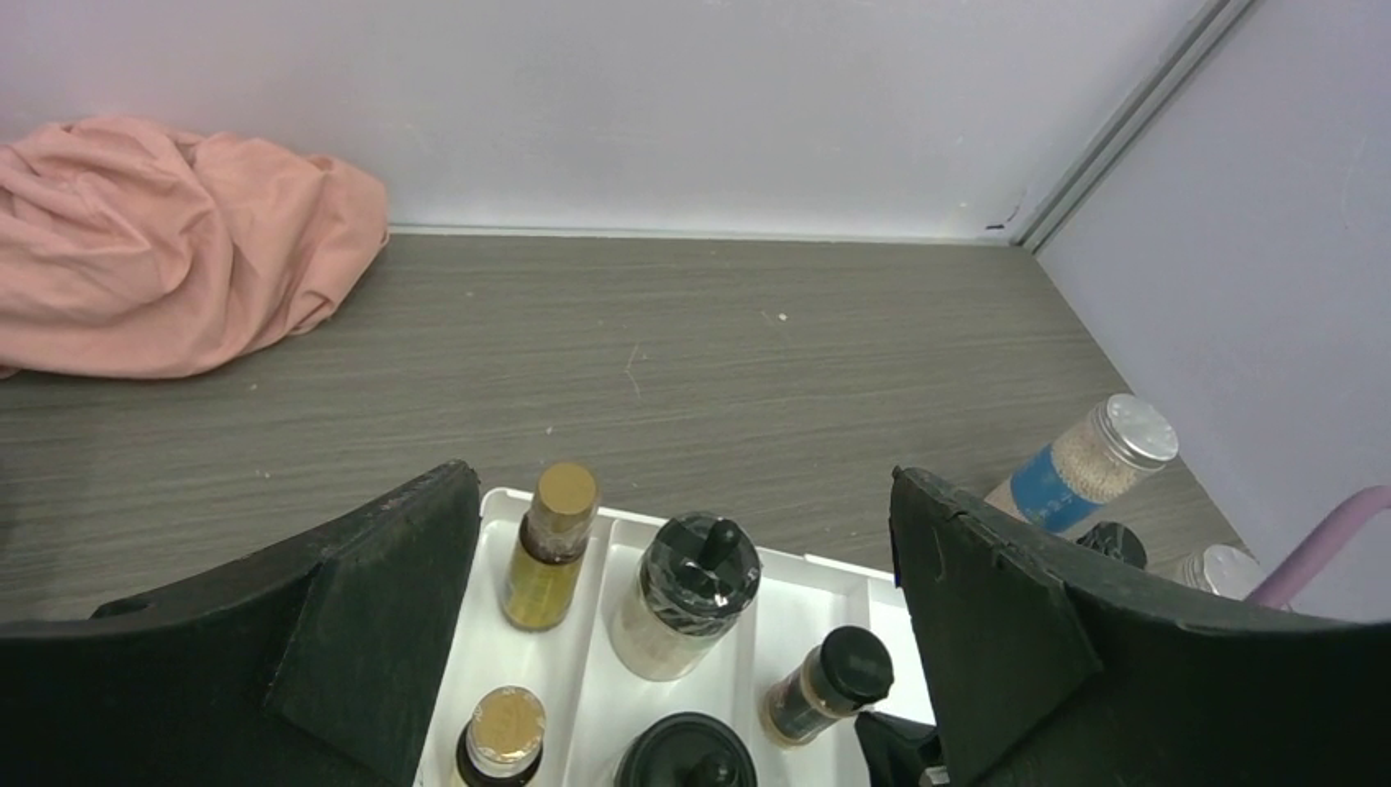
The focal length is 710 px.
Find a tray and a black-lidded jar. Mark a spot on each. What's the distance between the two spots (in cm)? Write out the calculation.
Tray: pixel (824, 594), depth ≈ 50.9 cm
Black-lidded jar: pixel (688, 753), depth ≈ 31.3 cm
Offset in the image plane ≈ 9.7 cm
Depth offset = 50.9 − 31.3 = 19.6 cm
Total distance = √(offset in the image plane² + depth offset²) = √(9.7² + 19.6²) = 21.9 cm
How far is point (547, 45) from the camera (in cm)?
53.8
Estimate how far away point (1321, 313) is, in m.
0.631
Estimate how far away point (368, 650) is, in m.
0.099
